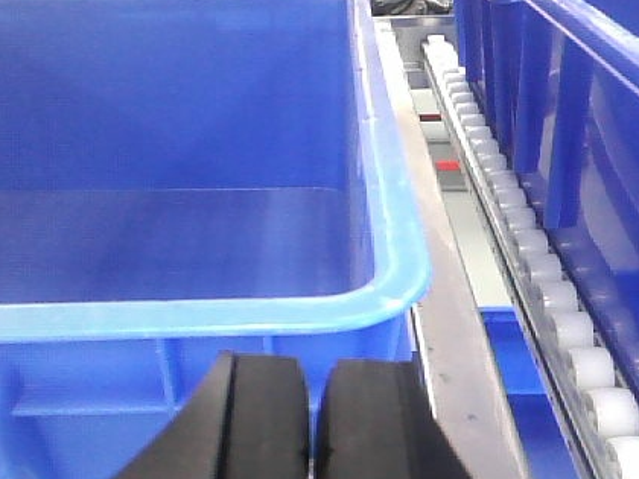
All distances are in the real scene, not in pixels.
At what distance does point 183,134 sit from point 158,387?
41.1 cm

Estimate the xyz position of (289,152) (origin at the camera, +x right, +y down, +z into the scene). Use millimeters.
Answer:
(-23, -67, 581)

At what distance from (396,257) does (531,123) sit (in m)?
0.42

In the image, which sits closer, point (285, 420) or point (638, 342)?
point (285, 420)

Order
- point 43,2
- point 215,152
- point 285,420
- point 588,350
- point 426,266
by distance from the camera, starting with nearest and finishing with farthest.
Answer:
1. point 285,420
2. point 426,266
3. point 588,350
4. point 43,2
5. point 215,152

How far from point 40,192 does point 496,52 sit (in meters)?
0.40

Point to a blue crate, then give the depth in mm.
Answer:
[117, 216], 563 mm

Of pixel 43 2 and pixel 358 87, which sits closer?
pixel 358 87

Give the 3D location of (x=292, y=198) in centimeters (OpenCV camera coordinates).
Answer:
(-2.1, -3.2, 58.0)

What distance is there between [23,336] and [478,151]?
581mm

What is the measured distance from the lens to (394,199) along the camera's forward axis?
23.7 cm

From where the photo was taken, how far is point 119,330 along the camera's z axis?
169 mm

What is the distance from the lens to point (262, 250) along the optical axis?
1.699 ft

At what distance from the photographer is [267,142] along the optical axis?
22.74 inches

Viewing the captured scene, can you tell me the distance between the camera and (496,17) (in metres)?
0.63

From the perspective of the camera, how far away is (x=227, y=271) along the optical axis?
1.629 ft

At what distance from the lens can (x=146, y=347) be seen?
0.18 metres

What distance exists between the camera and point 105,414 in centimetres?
19.1
